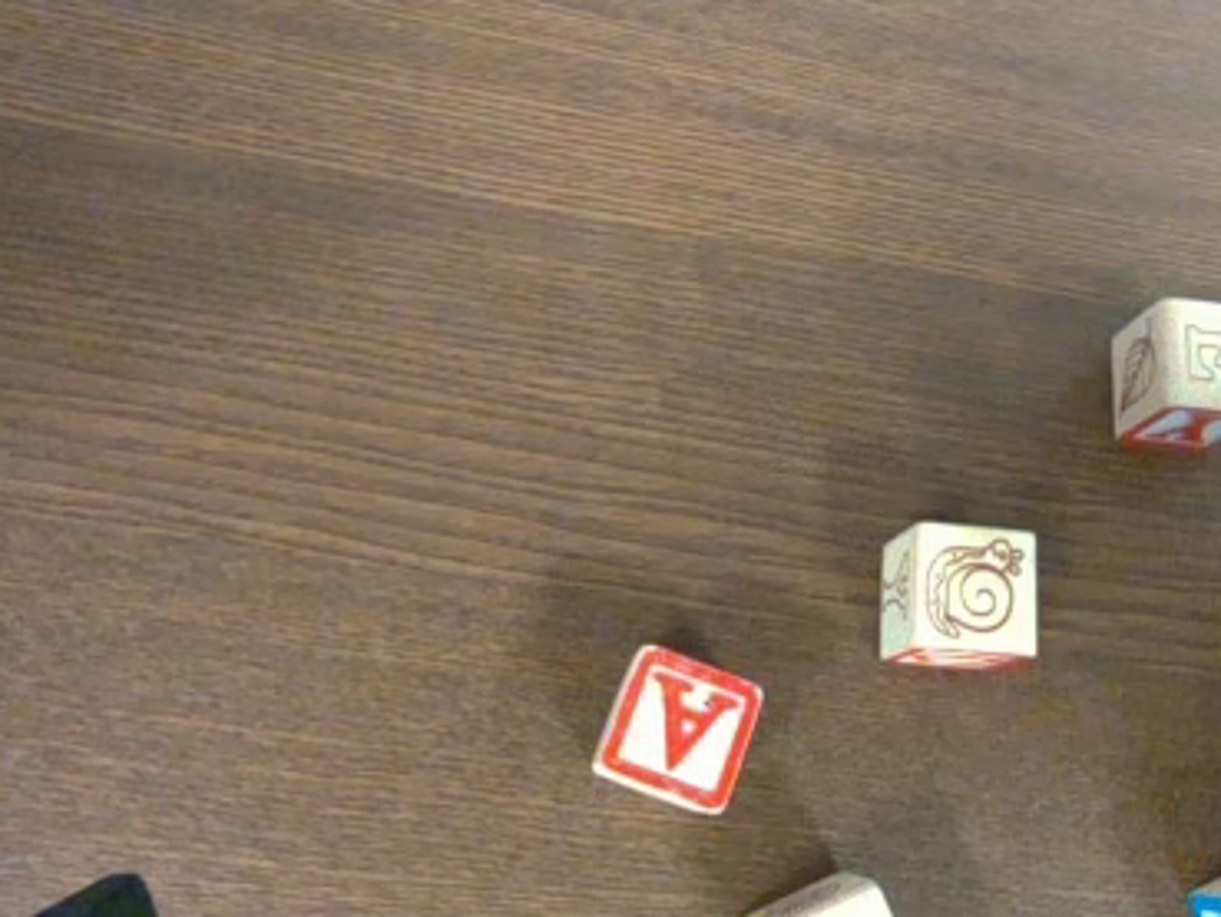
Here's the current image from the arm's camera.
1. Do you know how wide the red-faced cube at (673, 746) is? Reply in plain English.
Maybe 0.030 m.
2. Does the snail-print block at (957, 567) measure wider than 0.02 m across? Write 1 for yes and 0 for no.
1
